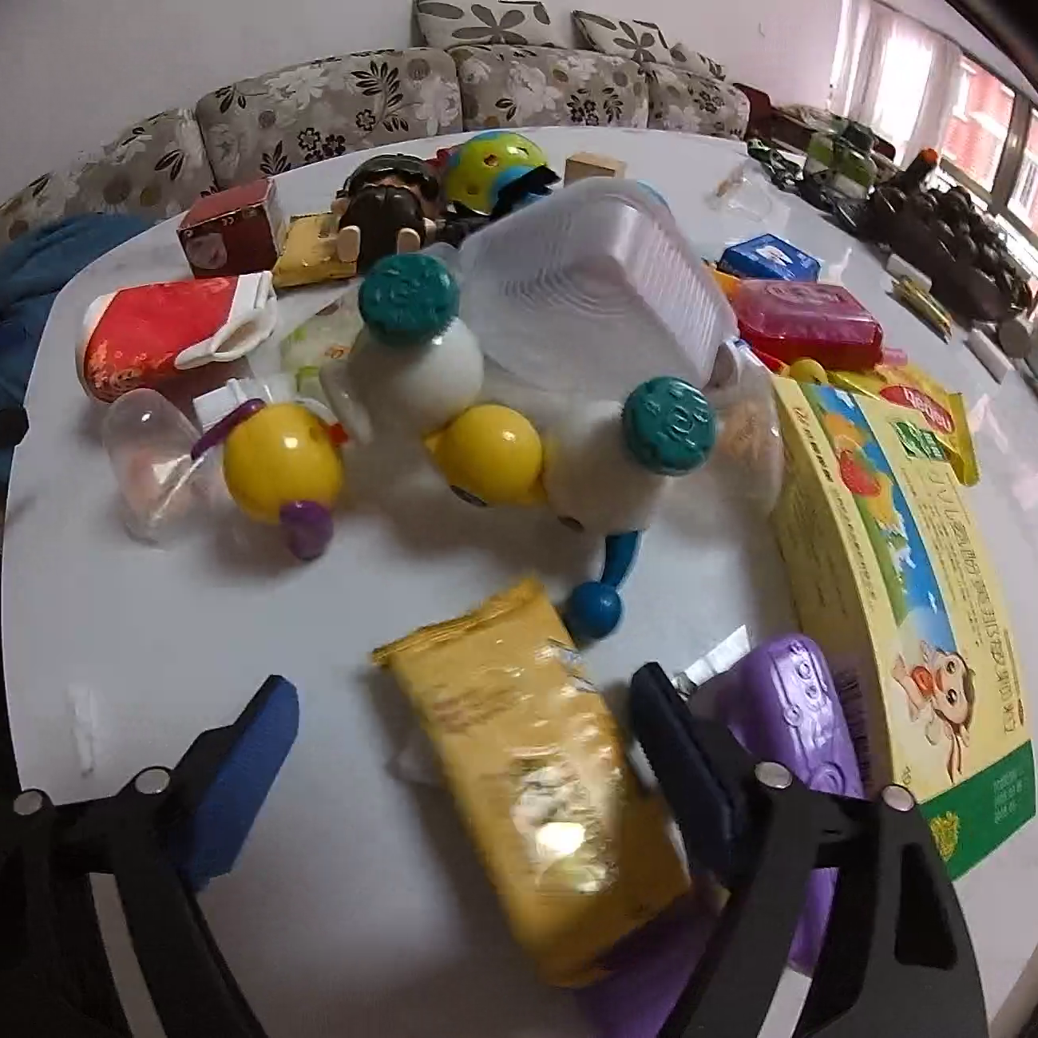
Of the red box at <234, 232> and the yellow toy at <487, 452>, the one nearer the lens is the yellow toy.
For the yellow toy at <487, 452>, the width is 1.1 in.
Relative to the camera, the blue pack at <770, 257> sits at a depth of 7.9 in.
